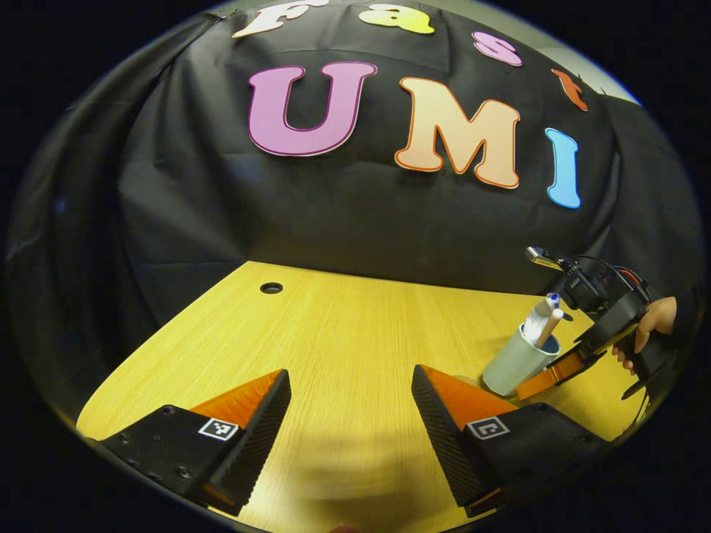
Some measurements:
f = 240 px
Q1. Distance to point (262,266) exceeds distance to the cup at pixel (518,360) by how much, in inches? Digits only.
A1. 15.7

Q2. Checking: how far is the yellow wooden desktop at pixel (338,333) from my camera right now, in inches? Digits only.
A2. 16.5

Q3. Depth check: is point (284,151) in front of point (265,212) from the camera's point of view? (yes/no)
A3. yes

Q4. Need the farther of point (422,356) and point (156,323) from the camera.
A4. point (156,323)

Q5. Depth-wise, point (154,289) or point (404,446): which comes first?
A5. point (404,446)

